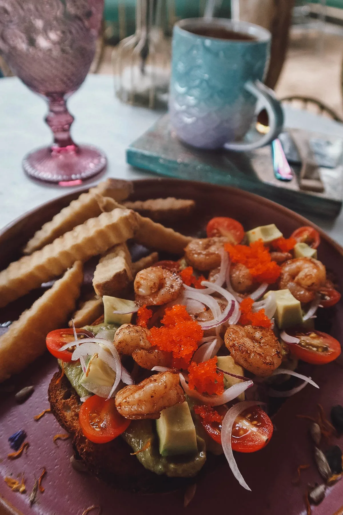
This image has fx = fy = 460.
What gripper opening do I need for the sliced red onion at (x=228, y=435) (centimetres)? 0.5
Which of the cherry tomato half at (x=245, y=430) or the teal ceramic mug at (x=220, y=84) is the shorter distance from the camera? cherry tomato half
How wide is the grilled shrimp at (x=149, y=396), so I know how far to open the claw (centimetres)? 1.8
